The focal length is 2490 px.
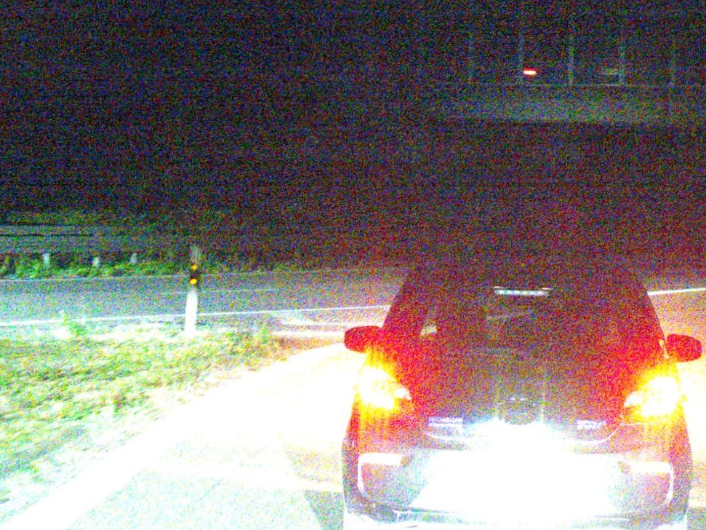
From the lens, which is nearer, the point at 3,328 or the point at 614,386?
the point at 614,386

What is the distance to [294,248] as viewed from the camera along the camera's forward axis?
54850mm

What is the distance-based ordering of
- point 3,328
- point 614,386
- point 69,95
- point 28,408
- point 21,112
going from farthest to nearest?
1. point 21,112
2. point 69,95
3. point 3,328
4. point 28,408
5. point 614,386

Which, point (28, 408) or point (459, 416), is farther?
point (28, 408)

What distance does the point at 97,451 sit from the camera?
55.0ft

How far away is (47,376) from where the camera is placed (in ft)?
76.7

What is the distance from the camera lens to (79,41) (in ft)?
249

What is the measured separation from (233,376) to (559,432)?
520 inches

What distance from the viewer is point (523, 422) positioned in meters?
10.3

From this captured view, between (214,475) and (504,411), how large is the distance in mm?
5779

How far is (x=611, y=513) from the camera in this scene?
10.3 meters

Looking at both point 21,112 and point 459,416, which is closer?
point 459,416

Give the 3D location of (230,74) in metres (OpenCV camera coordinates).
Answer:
(-3.90, -5.99, 79.51)

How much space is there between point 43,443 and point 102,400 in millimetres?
3442

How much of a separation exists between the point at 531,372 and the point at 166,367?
1362 cm

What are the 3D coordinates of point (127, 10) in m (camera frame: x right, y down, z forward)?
(-6.78, -7.61, 75.80)

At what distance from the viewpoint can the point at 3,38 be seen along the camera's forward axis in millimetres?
71602

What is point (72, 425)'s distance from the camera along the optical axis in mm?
17567

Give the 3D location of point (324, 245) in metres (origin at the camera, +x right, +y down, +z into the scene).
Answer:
(-0.63, -0.42, 56.17)

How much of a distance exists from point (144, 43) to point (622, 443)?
67.6 m

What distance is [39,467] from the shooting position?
15334mm

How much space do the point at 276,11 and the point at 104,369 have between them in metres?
56.3

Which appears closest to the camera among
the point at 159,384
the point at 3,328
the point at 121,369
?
the point at 159,384
